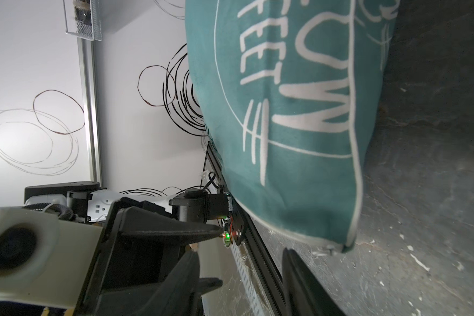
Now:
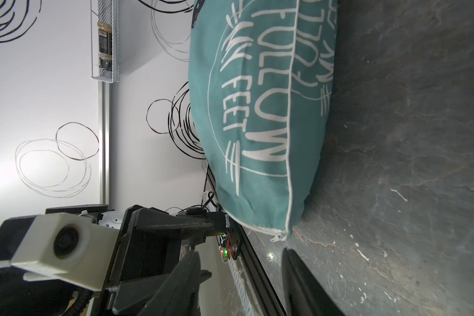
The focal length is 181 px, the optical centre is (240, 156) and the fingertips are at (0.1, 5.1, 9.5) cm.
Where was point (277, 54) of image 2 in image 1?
out of view
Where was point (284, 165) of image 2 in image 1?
[346, 139]
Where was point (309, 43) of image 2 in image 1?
out of view
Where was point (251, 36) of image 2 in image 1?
out of view
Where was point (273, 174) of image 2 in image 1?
[327, 154]
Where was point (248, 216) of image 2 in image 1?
[279, 217]
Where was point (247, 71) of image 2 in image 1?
out of view
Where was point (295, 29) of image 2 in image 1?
out of view
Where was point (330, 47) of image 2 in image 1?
out of view
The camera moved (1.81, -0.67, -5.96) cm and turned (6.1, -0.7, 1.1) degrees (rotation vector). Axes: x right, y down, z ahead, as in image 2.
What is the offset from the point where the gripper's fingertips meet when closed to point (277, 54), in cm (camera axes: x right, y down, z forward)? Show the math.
Same point in image 1: out of view, so can't triangulate
Estimated depth ~ 18.0 cm
Right of the camera ~ 3.7 cm
Down from the camera ~ -9.4 cm
Offset = (right, down, depth) - fingertips = (3.7, -9.4, 18.0) - (0.1, 5.1, 9.5) = (3.6, -14.5, 8.5) cm
Is that point where the fingertips would close? no
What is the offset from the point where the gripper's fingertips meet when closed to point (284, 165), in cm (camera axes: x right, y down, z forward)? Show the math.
Same point in image 1: (346, 139)
Lens distortion: small
Corrected for the turn = (346, 139) rotated by (-6.1, 0.7, -1.1) degrees = (348, 156)
Parallax in x = 348 - 284 = 64 px
Pixels from centre = 348 - 240 = 108 px
Depth = (focal length * move right - pixels from centre * move ahead) / parallax = (181 * 1.81 - 108 * (-5.96)) / 64 = (327.61 - (-643.68)) / 64 = 971.29 / 64 = 15.2 cm
Right of the camera = (x - centre x) * depth / focal length = (284 - 240) * 15.2 / 181 = 3.7 cm
Down from the camera = (y - centre y) * depth / focal length = (165 - 156) * 15.2 / 181 = 0.8 cm
Offset = (right, down, depth) - fingertips = (3.7, 0.8, 15.2) - (0.1, 5.1, 9.5) = (3.6, -4.3, 5.7) cm
Is that point where the fingertips would close? no
